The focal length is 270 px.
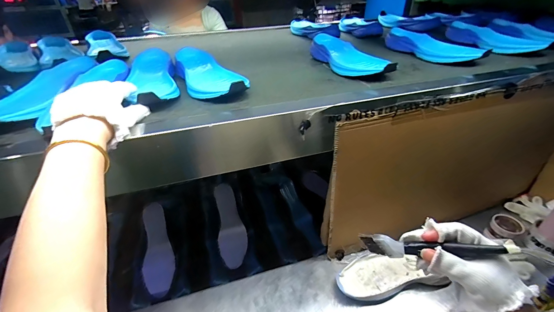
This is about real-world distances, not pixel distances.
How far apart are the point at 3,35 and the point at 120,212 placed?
1031 mm

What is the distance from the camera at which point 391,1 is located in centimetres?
126.8

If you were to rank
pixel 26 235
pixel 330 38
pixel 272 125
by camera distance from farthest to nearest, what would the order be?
pixel 272 125 > pixel 330 38 > pixel 26 235

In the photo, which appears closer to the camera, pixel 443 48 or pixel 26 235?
pixel 26 235

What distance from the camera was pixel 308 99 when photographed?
0.490 metres

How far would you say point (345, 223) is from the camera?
2.048ft

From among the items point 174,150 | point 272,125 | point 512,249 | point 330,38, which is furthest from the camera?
point 174,150

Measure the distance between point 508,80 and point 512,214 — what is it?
0.460 meters

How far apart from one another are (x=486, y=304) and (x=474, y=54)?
0.561m

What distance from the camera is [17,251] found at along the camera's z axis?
0.212 m

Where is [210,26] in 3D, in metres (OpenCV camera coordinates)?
(-0.346, -0.667, 1.386)

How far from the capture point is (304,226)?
845 mm

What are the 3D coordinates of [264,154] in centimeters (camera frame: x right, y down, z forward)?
(-4.4, -0.4, 90.7)

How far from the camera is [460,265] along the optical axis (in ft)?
0.970

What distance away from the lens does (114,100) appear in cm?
38.9

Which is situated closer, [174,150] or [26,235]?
[26,235]

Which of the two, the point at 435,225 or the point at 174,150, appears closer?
the point at 435,225

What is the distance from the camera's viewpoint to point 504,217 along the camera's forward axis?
28.06 inches

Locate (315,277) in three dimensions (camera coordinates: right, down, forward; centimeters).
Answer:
(9.4, 29.4, 64.8)

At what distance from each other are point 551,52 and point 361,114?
2.141ft

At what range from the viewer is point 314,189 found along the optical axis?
913mm

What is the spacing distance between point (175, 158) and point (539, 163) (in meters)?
1.151

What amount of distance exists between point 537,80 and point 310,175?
2.021 feet
